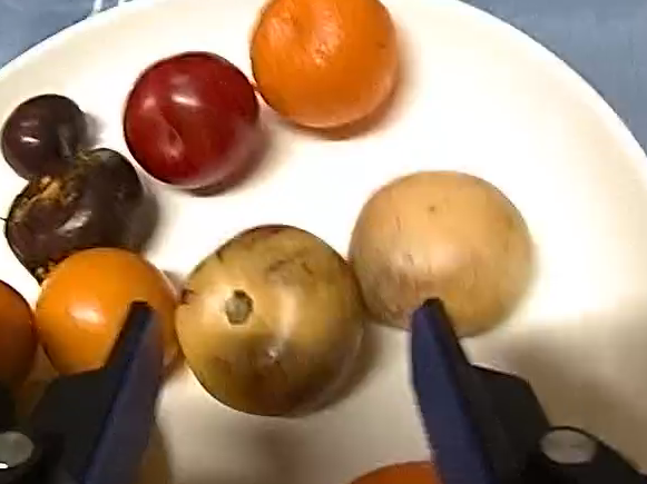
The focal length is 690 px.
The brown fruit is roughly 4.5cm across.
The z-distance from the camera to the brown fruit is 14.7cm.
